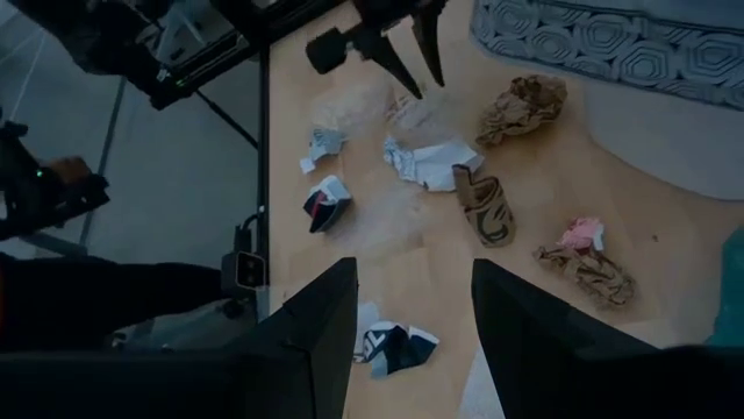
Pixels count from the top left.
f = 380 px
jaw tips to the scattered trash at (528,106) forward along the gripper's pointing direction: 27.4 centimetres
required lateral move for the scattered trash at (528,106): right
